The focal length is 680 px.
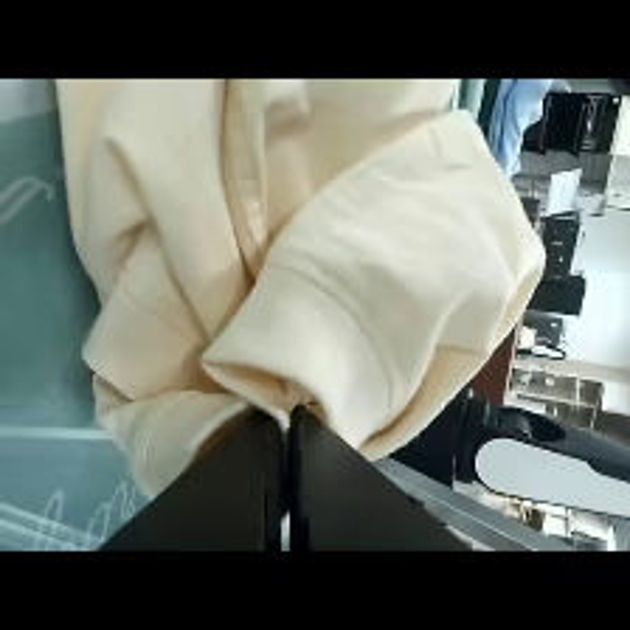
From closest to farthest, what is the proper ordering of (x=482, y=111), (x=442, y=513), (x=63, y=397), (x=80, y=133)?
(x=80, y=133) < (x=63, y=397) < (x=442, y=513) < (x=482, y=111)

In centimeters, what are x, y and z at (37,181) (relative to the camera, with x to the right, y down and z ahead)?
(-6.5, -3.7, 17.1)

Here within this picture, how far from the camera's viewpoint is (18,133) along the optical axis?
0.532 ft

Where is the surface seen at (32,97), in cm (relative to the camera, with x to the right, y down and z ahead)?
(-6.4, -5.6, 16.4)

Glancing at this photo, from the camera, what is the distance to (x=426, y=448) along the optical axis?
23.66 inches

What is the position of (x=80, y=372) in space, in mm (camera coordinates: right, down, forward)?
(-64, 14, 201)

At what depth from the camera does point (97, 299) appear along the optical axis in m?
0.201

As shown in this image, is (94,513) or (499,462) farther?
(499,462)

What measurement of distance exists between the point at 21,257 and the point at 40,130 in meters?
0.032

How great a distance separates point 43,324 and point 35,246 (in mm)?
22

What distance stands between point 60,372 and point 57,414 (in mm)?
13

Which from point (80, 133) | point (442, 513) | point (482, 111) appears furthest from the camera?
point (482, 111)

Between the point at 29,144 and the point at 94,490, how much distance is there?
11.3 cm

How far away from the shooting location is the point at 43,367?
0.186 meters

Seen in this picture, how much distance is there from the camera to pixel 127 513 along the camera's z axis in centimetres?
24.4

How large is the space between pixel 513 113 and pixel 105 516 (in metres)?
0.758

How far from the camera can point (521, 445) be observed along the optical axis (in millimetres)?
575

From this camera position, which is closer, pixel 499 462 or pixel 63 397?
pixel 63 397

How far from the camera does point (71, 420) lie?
202mm

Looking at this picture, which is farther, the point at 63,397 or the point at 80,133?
the point at 63,397

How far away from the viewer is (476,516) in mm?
518

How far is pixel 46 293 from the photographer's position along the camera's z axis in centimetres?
18.1

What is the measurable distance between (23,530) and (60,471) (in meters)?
0.019
